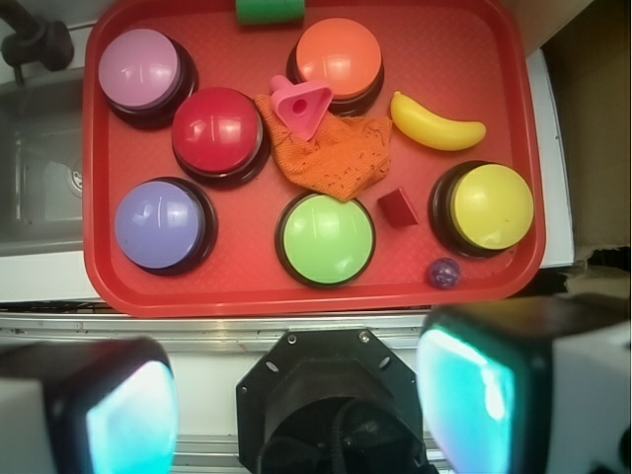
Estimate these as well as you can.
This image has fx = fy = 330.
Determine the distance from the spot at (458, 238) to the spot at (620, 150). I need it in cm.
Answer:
My estimate is 16.5 cm.
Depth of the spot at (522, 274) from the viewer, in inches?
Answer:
Estimated at 11.2 in.
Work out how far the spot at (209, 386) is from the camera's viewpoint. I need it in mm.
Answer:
The spot at (209, 386) sits about 284 mm away.
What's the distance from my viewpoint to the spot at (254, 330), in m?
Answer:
0.283 m.
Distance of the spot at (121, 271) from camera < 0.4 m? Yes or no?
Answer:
Yes
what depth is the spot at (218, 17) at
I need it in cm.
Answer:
30.1 cm, roughly.
